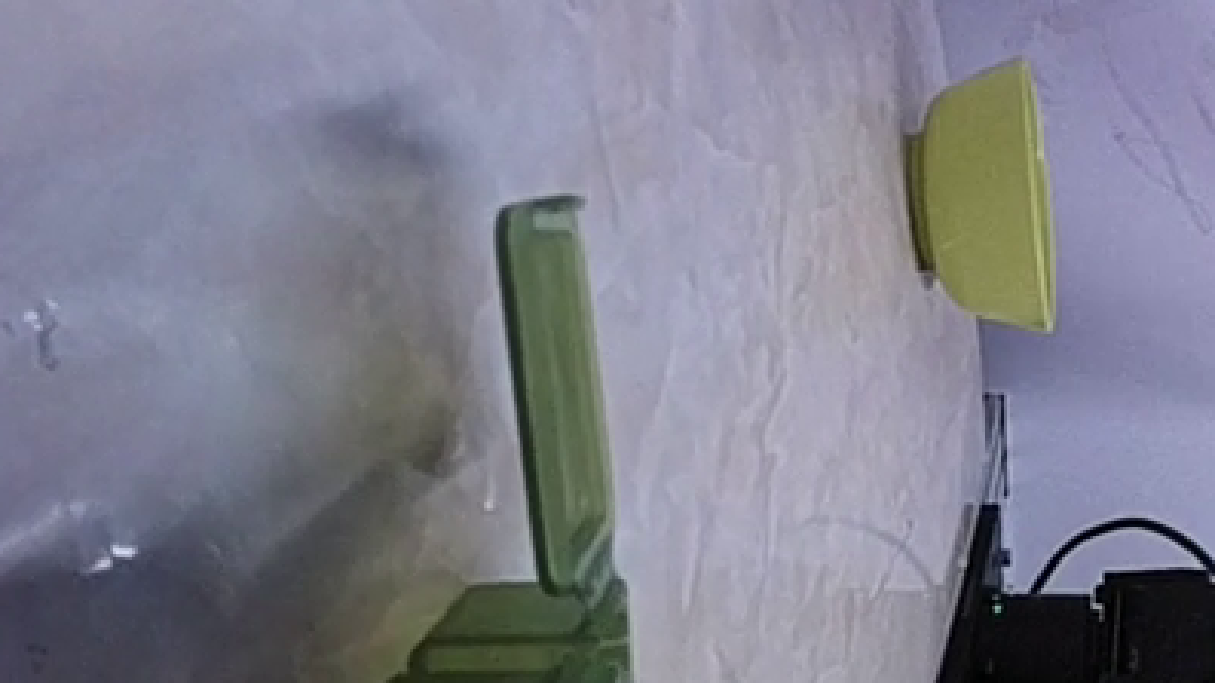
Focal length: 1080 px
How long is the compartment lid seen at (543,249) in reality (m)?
0.042 metres
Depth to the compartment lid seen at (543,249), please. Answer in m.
0.113 metres
